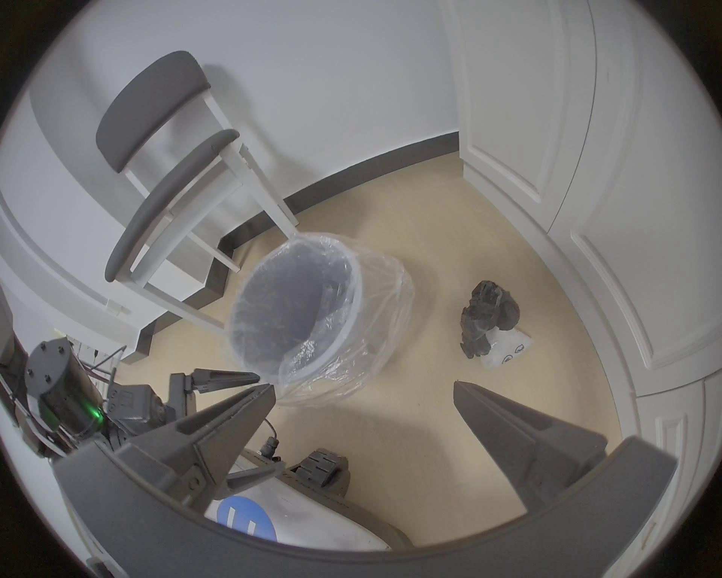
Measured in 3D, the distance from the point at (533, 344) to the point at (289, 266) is 20.4 inches.
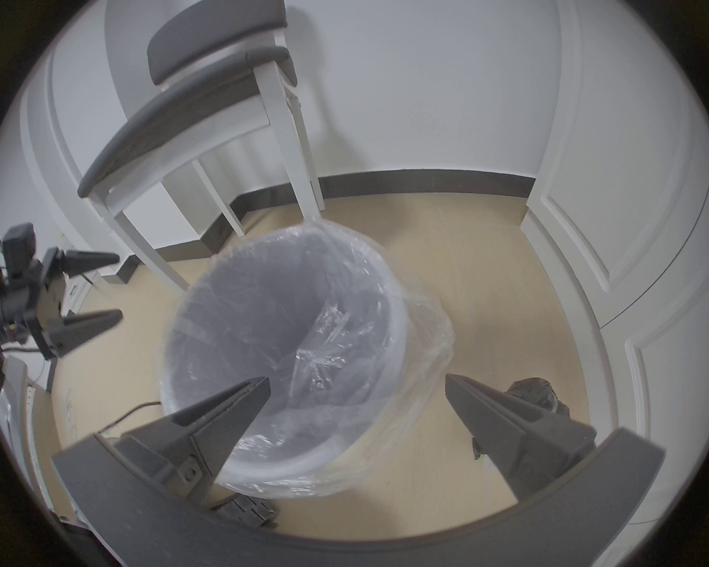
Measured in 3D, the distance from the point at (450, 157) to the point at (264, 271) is 27.2 inches.
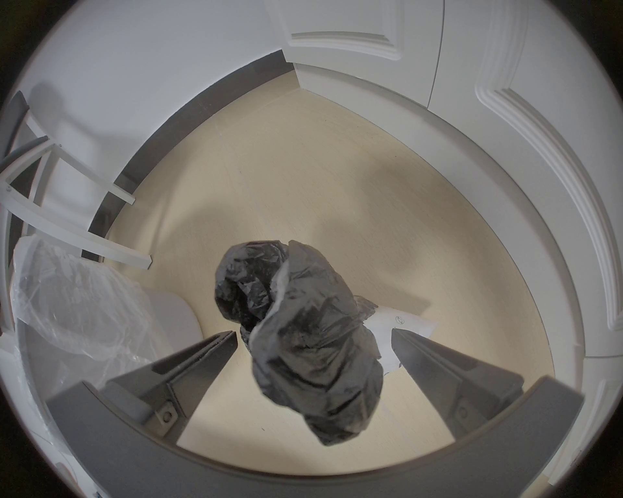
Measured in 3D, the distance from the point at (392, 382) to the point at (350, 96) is 18.1 inches.
